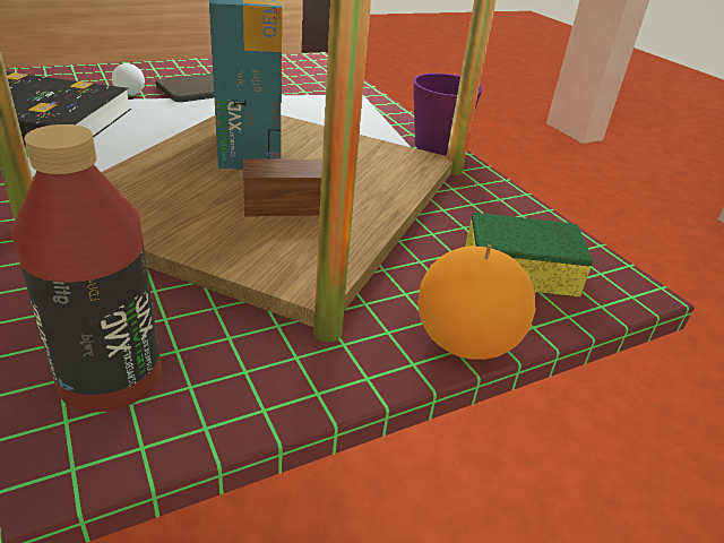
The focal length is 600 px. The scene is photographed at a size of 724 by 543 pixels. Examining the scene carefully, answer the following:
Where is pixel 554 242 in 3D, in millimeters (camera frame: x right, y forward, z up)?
(159, 494, 24)

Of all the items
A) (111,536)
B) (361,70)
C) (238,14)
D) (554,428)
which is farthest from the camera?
(554,428)

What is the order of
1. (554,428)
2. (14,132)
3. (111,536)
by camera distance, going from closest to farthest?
1. (14,132)
2. (111,536)
3. (554,428)

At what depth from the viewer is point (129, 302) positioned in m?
0.329

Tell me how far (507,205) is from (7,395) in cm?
47.1

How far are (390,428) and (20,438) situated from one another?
0.218 m

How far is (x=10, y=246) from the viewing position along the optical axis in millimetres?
489

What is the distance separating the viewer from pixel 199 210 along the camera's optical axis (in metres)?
0.526

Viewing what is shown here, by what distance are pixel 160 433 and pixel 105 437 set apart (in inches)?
1.17

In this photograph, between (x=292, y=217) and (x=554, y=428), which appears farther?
(x=554, y=428)

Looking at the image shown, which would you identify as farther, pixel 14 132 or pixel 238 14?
pixel 238 14

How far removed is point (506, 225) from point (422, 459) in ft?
3.486

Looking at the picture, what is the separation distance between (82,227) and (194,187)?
0.891ft

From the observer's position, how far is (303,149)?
25.62 inches

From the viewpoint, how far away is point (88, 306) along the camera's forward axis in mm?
314

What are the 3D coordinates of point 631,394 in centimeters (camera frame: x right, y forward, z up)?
(76.4, 169.8, -34.7)

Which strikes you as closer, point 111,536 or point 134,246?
point 134,246

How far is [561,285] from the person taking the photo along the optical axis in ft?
1.609

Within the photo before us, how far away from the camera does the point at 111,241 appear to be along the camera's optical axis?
30.4cm

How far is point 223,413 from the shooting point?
0.365 m

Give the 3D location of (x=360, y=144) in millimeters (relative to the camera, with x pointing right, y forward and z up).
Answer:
(-2, 677, 144)

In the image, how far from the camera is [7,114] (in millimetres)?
451

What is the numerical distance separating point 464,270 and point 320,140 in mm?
341
